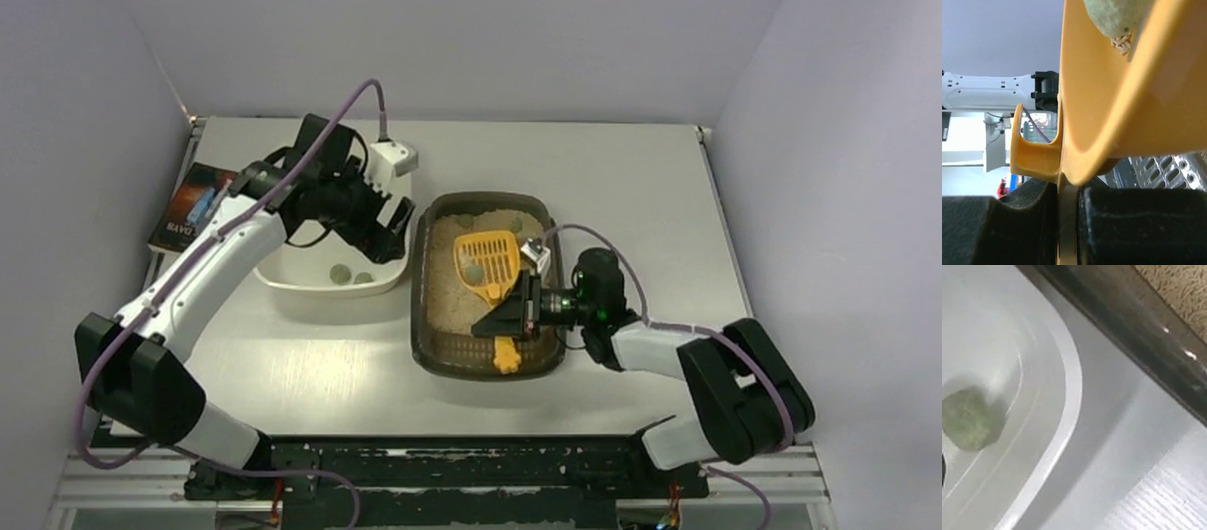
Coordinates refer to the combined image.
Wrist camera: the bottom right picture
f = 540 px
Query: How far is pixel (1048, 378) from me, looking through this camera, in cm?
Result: 32.7 cm.
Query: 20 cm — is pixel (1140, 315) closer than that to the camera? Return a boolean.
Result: False
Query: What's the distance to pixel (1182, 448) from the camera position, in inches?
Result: 13.9 in.
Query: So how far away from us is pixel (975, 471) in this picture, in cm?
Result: 34.5 cm.
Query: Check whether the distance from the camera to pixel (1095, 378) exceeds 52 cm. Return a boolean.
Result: False
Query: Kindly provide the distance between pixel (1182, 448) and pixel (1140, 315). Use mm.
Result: 131 mm.
